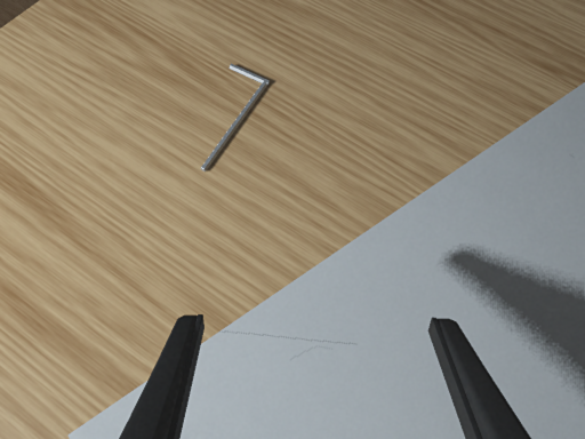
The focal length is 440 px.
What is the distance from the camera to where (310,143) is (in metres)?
0.260

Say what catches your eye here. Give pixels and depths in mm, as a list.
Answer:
- hex key [240,116]: 261 mm

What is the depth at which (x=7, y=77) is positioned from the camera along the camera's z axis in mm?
266

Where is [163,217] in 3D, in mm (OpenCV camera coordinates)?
(-69, -1, 234)

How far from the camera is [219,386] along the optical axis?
0.654 ft

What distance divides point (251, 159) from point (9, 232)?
133mm

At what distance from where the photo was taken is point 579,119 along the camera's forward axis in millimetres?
279

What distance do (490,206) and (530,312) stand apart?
0.201 ft

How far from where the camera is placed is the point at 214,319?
0.213 m

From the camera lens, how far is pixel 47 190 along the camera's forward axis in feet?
0.776

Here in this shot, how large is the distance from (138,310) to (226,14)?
0.207 meters

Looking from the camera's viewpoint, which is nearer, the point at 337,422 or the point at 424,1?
the point at 337,422

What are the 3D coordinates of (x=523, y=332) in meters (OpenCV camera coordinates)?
(0.116, 0.057, 0.219)

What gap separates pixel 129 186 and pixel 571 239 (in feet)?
0.811

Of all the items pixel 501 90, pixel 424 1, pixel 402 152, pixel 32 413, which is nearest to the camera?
pixel 32 413

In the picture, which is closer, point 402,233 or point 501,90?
point 402,233

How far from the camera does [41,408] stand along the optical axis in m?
0.192

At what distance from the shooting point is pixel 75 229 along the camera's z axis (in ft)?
0.749
